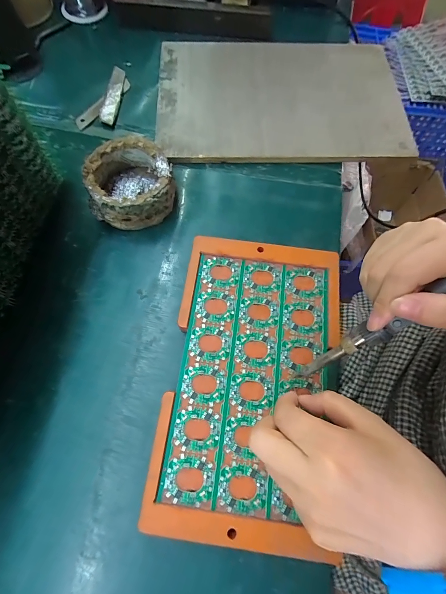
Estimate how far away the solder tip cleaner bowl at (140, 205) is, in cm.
30.4
